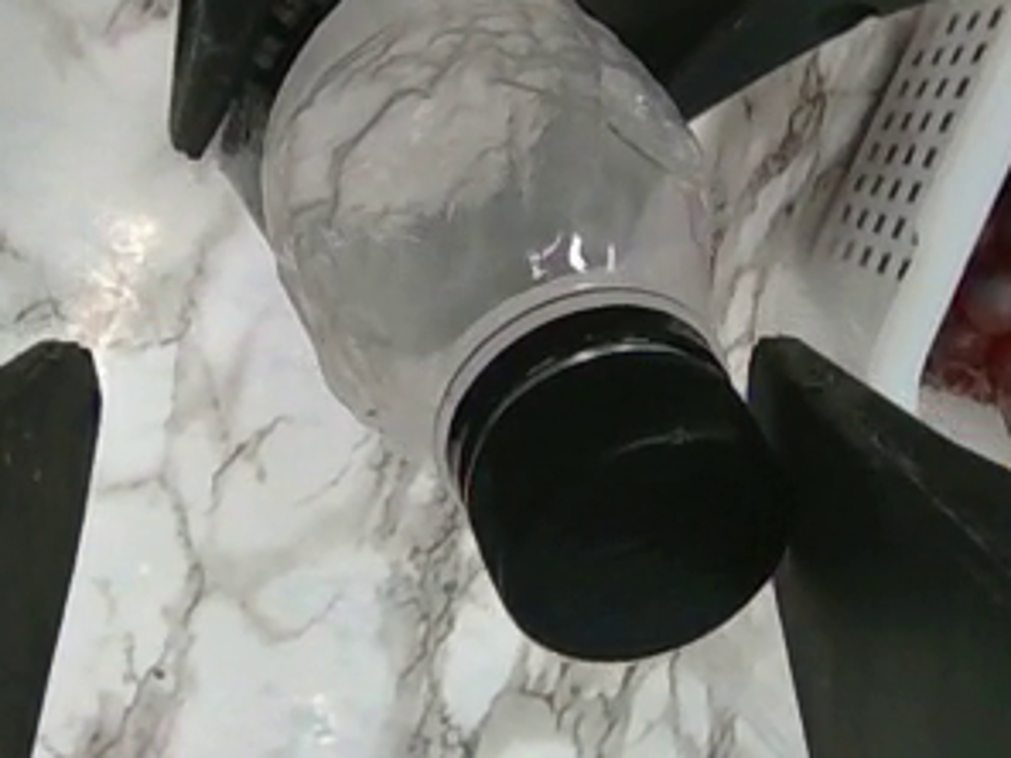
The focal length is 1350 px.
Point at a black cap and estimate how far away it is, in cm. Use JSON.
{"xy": [616, 469], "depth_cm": 11.6}
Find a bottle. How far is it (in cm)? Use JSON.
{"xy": [473, 179], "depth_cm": 14.5}
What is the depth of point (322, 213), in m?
0.158
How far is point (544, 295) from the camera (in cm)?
13.2
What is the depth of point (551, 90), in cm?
15.1
